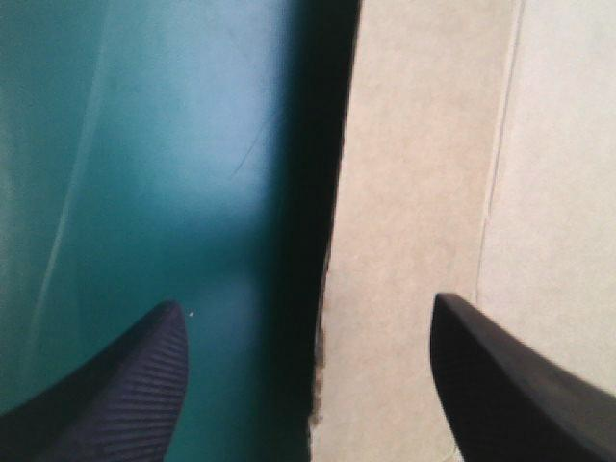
The camera is separated from the surface at (159, 399) by 9.9 cm.
Looking through the camera, the surface at (467, 420) is about 9.8 cm away.
The 3D distance between the surface at (467, 420) and the surface at (263, 66) comes to 12.5 cm.
Of the pair the surface at (472, 256) and the surface at (263, 66), the one farther out is the surface at (472, 256).
The camera depth at the surface at (583, 64) is 21.3 cm.
